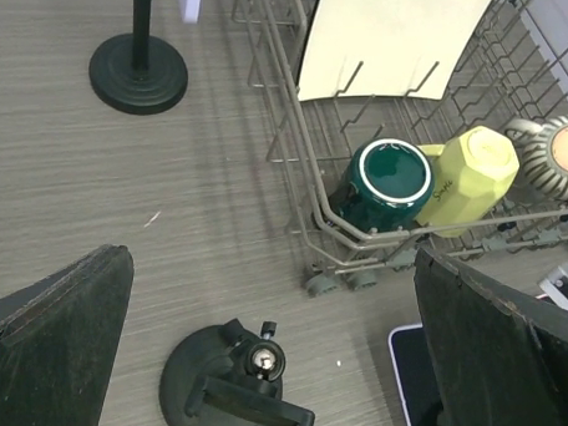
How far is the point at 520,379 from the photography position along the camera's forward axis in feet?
0.285

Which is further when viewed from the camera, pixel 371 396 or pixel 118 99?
pixel 118 99

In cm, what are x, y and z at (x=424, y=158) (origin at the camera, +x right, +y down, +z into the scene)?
(13.3, -5.2, 46.5)

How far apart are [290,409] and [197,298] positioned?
0.738ft

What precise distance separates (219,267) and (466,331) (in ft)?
1.338

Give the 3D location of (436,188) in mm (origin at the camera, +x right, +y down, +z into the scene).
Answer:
(157, -25, 502)

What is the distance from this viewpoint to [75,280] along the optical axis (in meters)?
0.111

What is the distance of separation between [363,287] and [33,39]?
46.9 cm

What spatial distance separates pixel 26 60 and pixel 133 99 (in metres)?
0.131

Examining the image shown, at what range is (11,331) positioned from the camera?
8.3cm

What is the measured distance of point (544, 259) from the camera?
0.624 metres

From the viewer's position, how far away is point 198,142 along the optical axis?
558mm

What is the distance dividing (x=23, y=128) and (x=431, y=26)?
0.458 meters

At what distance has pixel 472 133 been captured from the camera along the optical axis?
1.551 feet

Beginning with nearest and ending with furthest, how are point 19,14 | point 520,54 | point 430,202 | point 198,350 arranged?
1. point 198,350
2. point 430,202
3. point 19,14
4. point 520,54

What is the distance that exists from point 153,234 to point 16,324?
0.421 m

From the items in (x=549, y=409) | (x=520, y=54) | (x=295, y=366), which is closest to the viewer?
(x=549, y=409)

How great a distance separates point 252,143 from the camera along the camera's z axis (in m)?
0.577

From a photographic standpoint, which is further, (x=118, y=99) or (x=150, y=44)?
(x=150, y=44)

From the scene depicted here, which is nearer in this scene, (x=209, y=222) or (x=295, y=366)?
(x=295, y=366)

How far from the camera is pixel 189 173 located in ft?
1.765

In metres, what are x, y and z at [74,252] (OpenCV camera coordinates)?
(-0.202, 0.038, 0.470)

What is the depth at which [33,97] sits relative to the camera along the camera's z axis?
525 millimetres
